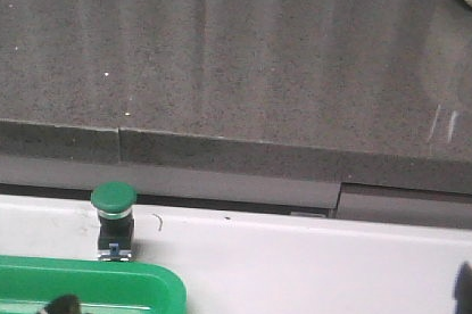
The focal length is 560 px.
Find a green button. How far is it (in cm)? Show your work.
Position in the image: (113, 197)
Edges: (91, 197), (135, 197)
Apparent size = 135 − 91 = 44 px
True size ≈ 3.7 cm
Distance = focal length × true size ÷ apparent size = 560 × 3.7 ÷ 44 = 47.1 cm
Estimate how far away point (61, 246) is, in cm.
53.2
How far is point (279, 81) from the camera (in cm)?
65.4
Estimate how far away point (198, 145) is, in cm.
54.4
